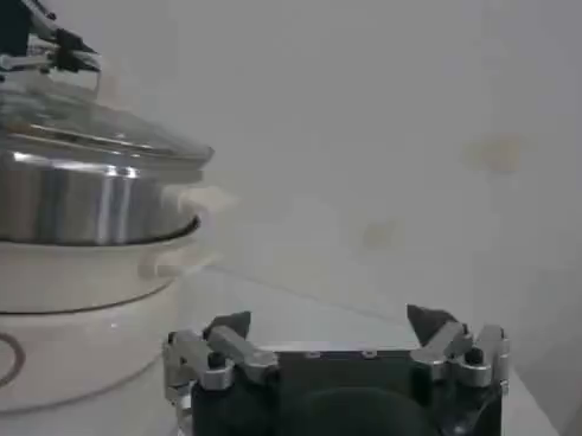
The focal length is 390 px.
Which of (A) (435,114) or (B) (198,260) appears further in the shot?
(A) (435,114)

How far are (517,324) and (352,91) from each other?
0.48 m

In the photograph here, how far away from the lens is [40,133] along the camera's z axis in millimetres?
272

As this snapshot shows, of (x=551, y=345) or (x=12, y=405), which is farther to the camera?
(x=551, y=345)

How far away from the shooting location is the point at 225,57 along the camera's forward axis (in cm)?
67.1

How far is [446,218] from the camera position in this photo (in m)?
0.62

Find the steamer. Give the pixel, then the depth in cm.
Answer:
(38, 256), 28.6 cm

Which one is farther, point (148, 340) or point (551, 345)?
point (551, 345)

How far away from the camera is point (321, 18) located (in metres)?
0.62

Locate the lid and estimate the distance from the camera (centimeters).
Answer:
[62, 124], 28.8 centimeters

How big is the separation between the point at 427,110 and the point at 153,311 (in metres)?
0.49

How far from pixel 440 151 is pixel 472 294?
247 millimetres

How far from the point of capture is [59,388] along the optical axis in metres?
0.32

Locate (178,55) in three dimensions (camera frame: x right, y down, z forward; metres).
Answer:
(-0.195, -0.284, 0.687)

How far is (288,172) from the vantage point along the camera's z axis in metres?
0.68

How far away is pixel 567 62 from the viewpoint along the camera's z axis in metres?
0.55

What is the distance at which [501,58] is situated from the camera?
0.56 meters

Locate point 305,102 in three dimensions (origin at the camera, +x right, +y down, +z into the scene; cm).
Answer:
(2.5, -19.3, 64.9)

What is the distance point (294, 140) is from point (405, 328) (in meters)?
0.38
